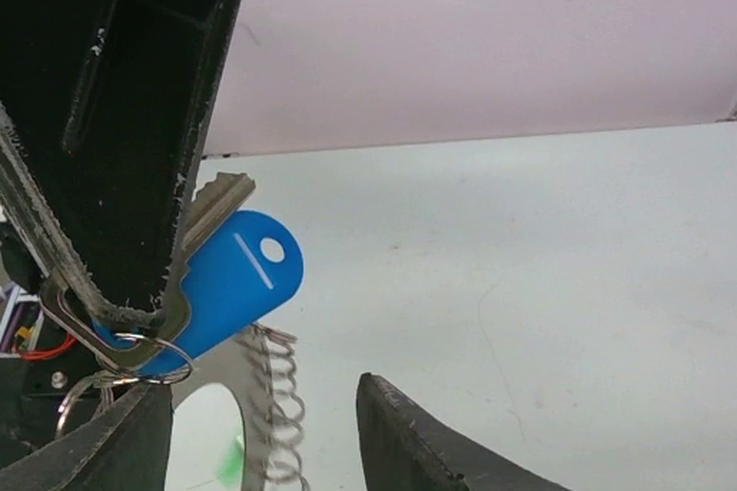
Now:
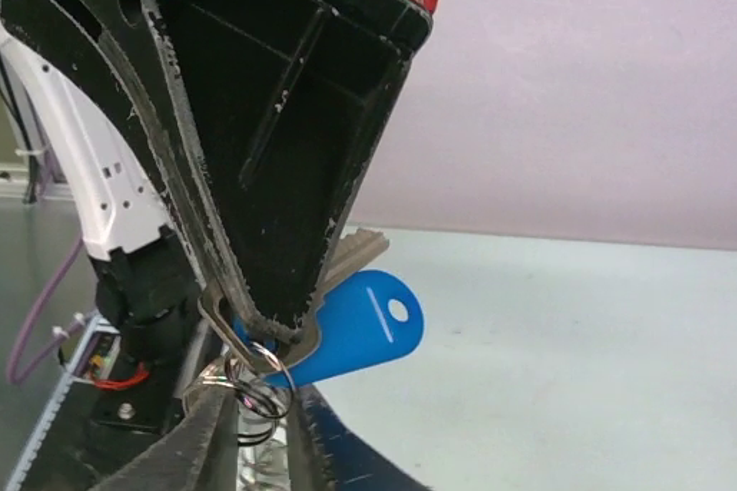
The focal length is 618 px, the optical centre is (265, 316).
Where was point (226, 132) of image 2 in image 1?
moved
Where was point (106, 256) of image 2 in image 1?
[3, 217]
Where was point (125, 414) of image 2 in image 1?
[57, 383]
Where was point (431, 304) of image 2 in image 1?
[366, 222]
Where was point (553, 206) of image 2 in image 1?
[479, 106]
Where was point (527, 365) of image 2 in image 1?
[469, 271]
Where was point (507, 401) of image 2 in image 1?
[452, 310]
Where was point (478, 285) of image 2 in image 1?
[412, 197]
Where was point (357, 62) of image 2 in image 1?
moved
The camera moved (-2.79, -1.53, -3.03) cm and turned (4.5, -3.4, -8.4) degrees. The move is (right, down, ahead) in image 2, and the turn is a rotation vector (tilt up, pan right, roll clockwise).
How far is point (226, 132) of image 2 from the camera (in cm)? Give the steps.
In image 1: it moved, so can't triangulate
Depth ≈ 13.4 cm
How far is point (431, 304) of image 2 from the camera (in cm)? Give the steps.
In image 1: (366, 222)
Lens distortion: small
Without the rotation = (366, 222) rotated by (-4.5, 3.4, 8.4) degrees = (412, 289)
Parallax in x = 412 − 431 = -19 px
Pixels from centre = 412 − 265 = 147 px
Depth = (focal length × move right − pixels from centre × move ahead) / parallax = (618 × (-2.79) − 147 × (-3.03)) / (-19) = (-1724.22 − (-445.41)) / (-19) = -1278.81 / (-19) = 67.3 cm
